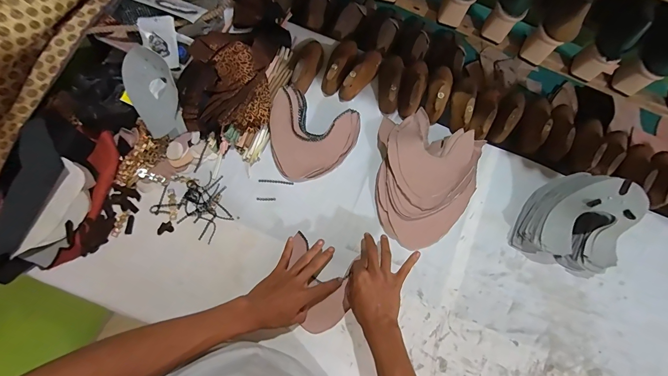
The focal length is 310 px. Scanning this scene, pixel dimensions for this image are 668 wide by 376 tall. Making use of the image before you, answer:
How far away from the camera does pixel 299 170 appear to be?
0.642 metres

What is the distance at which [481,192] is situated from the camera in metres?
0.661

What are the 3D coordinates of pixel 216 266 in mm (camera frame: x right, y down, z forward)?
(-223, 149, 591)

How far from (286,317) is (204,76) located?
0.476 m

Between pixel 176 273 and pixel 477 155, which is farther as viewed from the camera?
pixel 477 155

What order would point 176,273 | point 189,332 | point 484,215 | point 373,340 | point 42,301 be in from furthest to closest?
point 42,301, point 484,215, point 176,273, point 373,340, point 189,332

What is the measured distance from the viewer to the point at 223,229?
613 millimetres

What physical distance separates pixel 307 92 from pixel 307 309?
44.7cm

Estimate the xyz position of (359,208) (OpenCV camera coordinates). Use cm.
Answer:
(5.2, 4.3, 63.7)

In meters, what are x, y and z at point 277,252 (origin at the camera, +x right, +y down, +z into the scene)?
(-0.108, 0.124, 0.598)

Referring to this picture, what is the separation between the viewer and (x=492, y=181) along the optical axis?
0.664 metres

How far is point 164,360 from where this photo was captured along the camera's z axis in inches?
14.90

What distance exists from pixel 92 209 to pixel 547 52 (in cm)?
89.9

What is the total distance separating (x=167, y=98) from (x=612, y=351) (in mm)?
992

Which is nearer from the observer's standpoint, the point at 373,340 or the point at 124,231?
the point at 373,340

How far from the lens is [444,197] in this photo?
24.04 inches

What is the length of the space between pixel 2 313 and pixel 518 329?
3.897 ft

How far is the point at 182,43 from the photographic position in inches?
25.19

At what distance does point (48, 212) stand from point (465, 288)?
791 mm

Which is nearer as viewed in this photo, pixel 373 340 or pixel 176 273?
pixel 373 340

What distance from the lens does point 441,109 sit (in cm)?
65.2

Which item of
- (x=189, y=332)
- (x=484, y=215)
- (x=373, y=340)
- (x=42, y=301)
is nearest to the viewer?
(x=189, y=332)

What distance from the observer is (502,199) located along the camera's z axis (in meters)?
0.655
